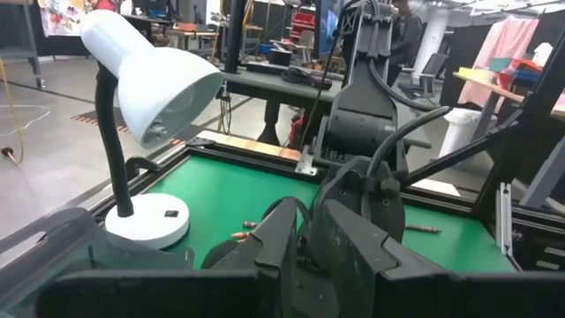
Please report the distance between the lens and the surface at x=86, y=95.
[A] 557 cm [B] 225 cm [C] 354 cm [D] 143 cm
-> C
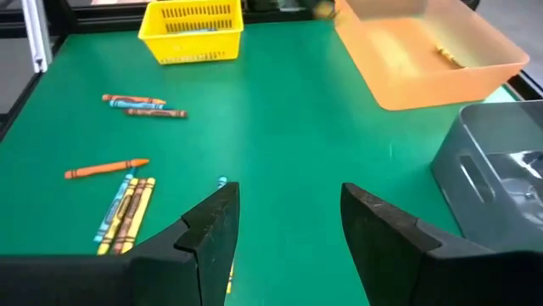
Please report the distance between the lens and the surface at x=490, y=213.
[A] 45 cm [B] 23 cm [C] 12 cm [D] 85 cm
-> B
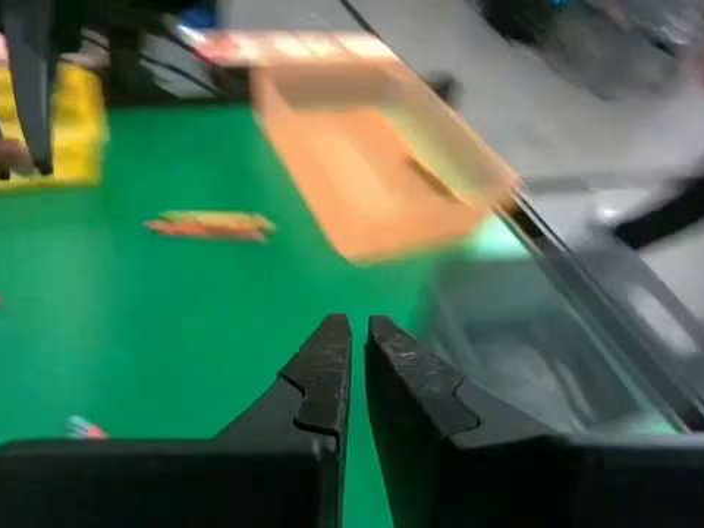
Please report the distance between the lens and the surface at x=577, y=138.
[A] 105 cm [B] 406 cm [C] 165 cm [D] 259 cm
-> D
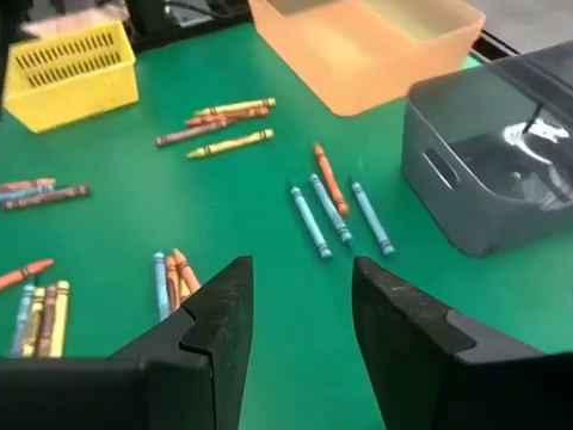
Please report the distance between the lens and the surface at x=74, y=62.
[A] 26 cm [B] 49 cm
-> B
